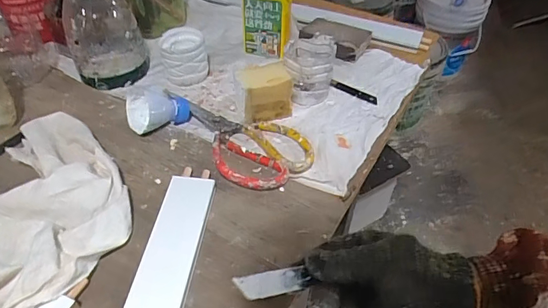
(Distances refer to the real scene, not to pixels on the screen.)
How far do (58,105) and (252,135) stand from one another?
0.252 m

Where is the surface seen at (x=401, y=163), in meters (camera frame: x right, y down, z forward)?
(0.389, 0.029, 1.285)

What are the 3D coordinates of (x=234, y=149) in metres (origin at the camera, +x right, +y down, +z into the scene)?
(-0.046, -0.005, 0.493)

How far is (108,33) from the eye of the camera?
54.4 centimetres

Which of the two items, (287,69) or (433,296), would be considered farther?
(287,69)

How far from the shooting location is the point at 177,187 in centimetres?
43.9

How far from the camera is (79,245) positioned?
15.16 inches

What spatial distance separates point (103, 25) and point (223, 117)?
0.195 meters

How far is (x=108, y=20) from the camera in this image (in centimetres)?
54.1

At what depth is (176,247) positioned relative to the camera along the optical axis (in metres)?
0.400

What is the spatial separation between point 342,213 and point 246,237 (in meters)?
0.106

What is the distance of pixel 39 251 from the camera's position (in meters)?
0.354

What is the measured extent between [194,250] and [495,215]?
1.385 meters

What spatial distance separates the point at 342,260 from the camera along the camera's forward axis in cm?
33.0

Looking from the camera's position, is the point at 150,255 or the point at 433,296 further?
the point at 150,255

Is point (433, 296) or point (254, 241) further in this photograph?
point (254, 241)

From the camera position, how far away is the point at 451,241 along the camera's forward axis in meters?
1.439

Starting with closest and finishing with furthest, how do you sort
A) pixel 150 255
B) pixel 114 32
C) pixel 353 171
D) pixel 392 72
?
1. pixel 150 255
2. pixel 353 171
3. pixel 114 32
4. pixel 392 72

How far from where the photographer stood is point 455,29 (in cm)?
172.3

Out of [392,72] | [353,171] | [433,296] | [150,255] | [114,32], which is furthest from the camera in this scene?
[392,72]

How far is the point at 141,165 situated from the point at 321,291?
0.256 meters

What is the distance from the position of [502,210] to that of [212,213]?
138.0cm

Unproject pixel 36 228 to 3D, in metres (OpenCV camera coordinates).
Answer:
(-0.217, 0.068, 0.384)
